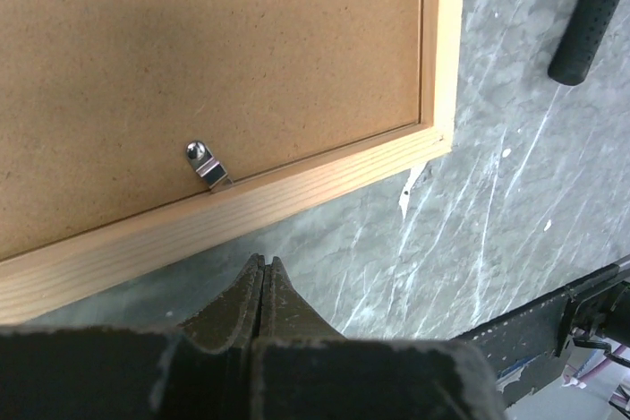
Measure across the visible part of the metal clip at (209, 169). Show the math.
Real size ≈ 1.9 cm
Opposite edges: (189, 143), (224, 187)
Size in pixels = sqrt((224 - 189)^2 + (187 - 143)^2) = 56 px
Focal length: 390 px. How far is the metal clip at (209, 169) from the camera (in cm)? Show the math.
Distance from the camera = focal length * real size / size in pixels = 390 * 1.9 / 56 = 13.2 cm
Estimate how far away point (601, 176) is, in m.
0.327
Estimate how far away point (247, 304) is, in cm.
9.4
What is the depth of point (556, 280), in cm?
34.8
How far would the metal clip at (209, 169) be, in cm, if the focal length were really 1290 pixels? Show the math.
Distance from the camera = focal length * real size / size in pixels = 1290 * 1.9 / 56 = 43.8 cm
